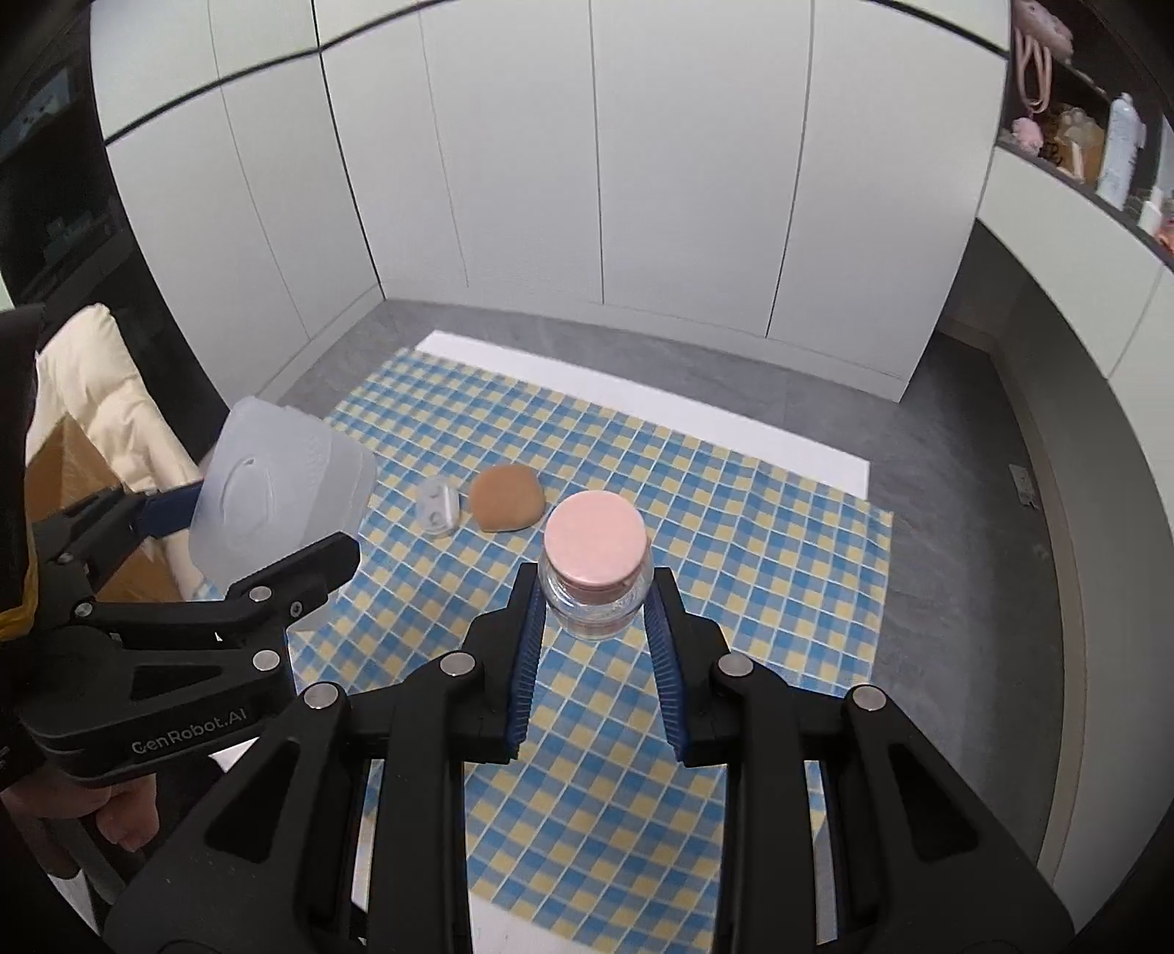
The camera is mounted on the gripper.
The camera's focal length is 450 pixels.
The z-distance from the camera to the pink lid is 9.1 centimetres.
The span of the pink lid from edge to edge is 2.1 centimetres.
Seen from the camera, the blue-and-yellow checked cloth lies at a depth of 21.4 centimetres.
